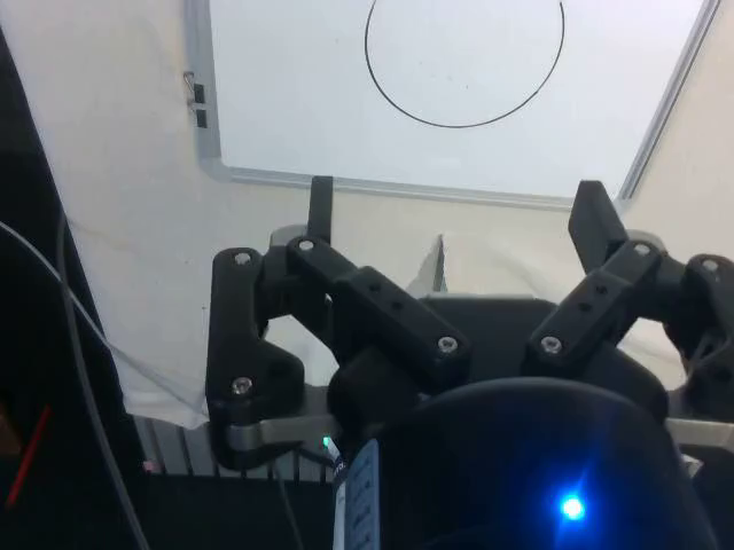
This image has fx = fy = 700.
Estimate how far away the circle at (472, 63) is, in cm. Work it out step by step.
True size ≈ 14.3 cm
Endpoints: (369, 63), (553, 63)
Size in pixels = 553 - 369 = 184 px
Distance = focal length · true size / size in pixels = 700 · 14.3 / 184 = 54.4 cm
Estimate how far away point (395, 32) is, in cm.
53.3
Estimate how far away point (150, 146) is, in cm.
62.9
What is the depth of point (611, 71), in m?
0.552
